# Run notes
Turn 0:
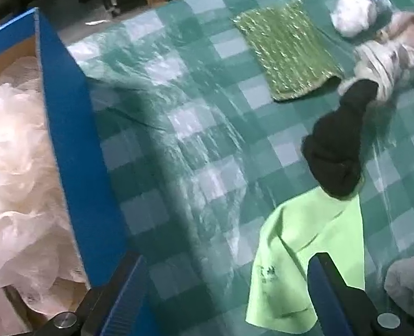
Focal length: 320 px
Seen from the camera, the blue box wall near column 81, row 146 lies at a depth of 0.217 metres.
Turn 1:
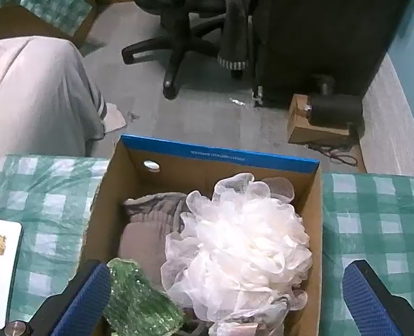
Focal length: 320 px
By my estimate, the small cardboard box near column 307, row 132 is 1.242 metres from the camera.
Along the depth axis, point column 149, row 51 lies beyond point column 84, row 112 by 0.403 metres.
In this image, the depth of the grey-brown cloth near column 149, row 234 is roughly 0.346 metres.
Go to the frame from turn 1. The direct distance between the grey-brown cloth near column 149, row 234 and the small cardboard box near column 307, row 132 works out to 1.034 metres.
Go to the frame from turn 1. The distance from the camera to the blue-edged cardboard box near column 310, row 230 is 0.322 metres.
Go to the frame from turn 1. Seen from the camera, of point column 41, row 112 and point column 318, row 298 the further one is point column 41, row 112.
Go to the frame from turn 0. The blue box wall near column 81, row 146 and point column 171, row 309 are 0.146 metres apart.
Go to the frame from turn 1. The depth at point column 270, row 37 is 1.026 metres.
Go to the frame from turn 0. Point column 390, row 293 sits 0.227 metres from the camera.
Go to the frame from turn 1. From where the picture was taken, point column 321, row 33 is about 0.982 metres away.
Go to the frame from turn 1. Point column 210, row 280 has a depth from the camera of 0.280 metres.
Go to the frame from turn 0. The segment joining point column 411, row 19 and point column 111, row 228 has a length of 0.329 metres.
